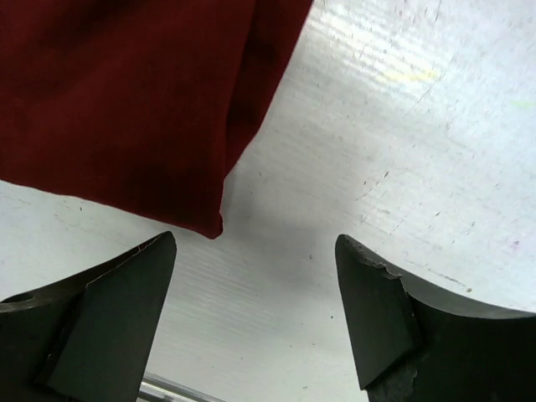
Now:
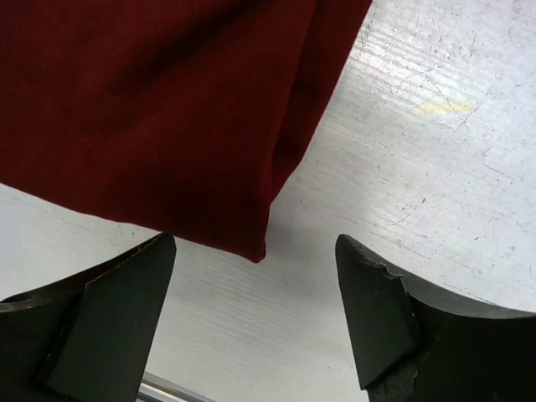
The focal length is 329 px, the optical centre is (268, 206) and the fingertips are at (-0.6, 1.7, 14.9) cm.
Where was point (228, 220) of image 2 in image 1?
[181, 194]
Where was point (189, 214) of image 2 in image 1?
[138, 186]
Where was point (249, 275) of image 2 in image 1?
[206, 252]
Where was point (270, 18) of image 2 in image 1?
out of view
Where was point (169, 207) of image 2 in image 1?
[116, 179]
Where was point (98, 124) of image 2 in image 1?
[32, 85]
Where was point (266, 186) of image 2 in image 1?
[221, 157]
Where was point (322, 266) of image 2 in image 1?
[284, 244]
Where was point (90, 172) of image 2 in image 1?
[26, 139]
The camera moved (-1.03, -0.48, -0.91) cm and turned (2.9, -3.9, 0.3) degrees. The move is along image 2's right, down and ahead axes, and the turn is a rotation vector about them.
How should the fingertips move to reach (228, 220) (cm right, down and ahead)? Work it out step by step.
In image 1: (181, 194)
Lens distortion: small
With the camera's turn undone = (181, 194) rotated by (-2.9, 3.9, -0.3) degrees = (205, 211)
Shift in x = 205 − 228 = -23 px
Pixels from centre = 205 − 268 = -63 px
Depth = (focal length × move right − pixels from centre × move ahead) / shift = (329 × (-1.03) − (-63) × (-0.91)) / (-23) = (-338.87 − 57.33) / (-23) = -396.2 / (-23) = 17.2 cm
Right of the camera = (x − centre x) × depth / focal length = (228 − 268) × 17.2 / 329 = -2.1 cm
Down from the camera = (y − centre y) × depth / focal length = (220 − 206) × 17.2 / 329 = 0.7 cm
From the fingertips = (right, down, depth) − fingertips = (-2.1, 0.7, 17.2) − (-0.6, 1.7, 14.9) = (-1.5, -1.0, 2.3) cm
Would closing now pinch that exact spot? no
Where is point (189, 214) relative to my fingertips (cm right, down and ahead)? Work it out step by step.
In image 1: (138, 186)
Lens distortion: small
With the camera's turn undone = (138, 186) rotated by (-2.9, 3.9, -0.3) degrees = (163, 204)
Shift in x = 163 − 189 = -26 px
Pixels from centre = 163 − 268 = -105 px
Depth = (focal length × move right − pixels from centre × move ahead) / shift = (329 × (-1.03) − (-105) × (-0.91)) / (-26) = (-338.87 − 95.55) / (-26) = -434.42 / (-26) = 16.7 cm
Right of the camera = (x − centre x) × depth / focal length = (189 − 268) × 16.7 / 329 = -4.0 cm
Down from the camera = (y − centre y) × depth / focal length = (214 − 206) × 16.7 / 329 = 0.4 cm
From the fingertips = (right, down, depth) − fingertips = (-4.0, 0.4, 16.7) − (-0.6, 1.7, 14.9) = (-3.4, -1.3, 1.8) cm
Would closing now pinch that exact spot? no
